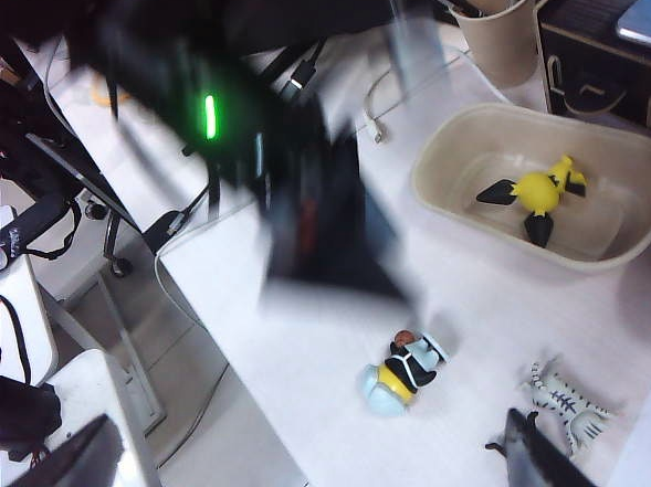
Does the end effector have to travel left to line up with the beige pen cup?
No.
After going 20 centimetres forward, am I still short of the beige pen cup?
Yes.
